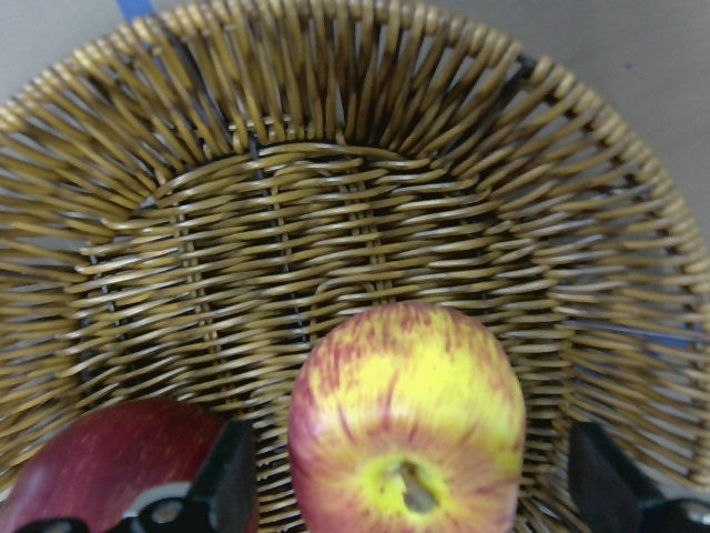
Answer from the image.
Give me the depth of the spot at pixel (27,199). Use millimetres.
Approx. 156 millimetres.
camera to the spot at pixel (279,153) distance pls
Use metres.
Approx. 0.162 metres.
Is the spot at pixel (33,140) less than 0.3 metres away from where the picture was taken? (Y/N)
Y.
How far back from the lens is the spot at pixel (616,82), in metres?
Approx. 0.162 metres.
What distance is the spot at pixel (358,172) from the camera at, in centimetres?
Approx. 16.4 centimetres.
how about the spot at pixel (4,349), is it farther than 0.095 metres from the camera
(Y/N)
Y.
